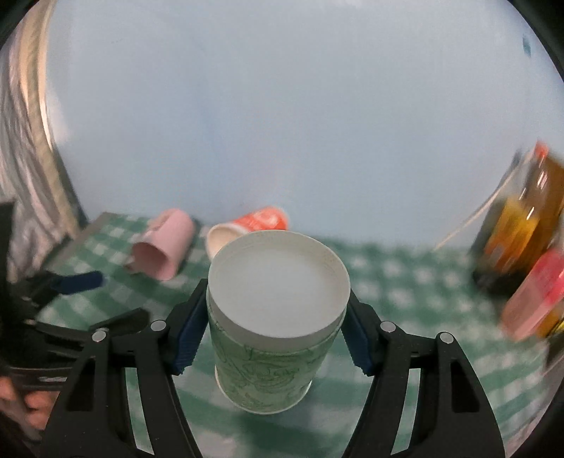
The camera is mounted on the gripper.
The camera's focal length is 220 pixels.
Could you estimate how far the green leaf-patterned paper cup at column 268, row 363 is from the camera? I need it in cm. 7.7 centimetres.
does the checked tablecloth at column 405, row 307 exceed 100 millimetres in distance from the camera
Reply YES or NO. YES.
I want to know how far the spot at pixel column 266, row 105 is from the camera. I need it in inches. 10.3 inches.
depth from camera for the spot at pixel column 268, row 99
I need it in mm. 255 millimetres.
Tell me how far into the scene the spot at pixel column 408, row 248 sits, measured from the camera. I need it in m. 0.336 metres.
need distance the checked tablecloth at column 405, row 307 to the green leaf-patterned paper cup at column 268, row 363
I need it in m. 0.253 metres.
